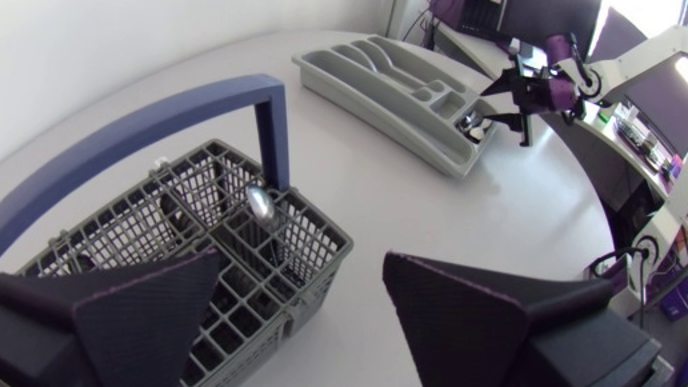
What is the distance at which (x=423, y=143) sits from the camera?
0.43 metres

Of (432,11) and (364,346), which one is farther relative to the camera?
(432,11)

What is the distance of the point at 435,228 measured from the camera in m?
0.37

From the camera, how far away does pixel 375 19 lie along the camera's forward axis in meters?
1.17

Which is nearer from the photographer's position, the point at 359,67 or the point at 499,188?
the point at 499,188

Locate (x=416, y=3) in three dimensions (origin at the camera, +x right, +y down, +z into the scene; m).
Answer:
(0.392, -0.924, 1.255)

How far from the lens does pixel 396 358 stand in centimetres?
26.0

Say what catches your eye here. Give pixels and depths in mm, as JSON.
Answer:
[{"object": "blue handle", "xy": [127, 134], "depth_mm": 89}]

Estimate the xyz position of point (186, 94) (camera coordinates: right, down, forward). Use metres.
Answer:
(-0.069, -0.044, 0.115)

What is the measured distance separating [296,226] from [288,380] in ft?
0.48

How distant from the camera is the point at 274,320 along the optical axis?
15.2 centimetres

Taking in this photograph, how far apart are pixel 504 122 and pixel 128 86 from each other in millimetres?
725

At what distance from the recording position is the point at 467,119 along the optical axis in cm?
53.8

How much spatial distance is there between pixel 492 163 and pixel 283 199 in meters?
0.43

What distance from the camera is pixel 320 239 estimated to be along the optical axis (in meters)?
0.20

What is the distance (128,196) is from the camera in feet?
0.59

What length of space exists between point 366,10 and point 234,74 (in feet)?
2.63

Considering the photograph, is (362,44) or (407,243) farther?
(362,44)
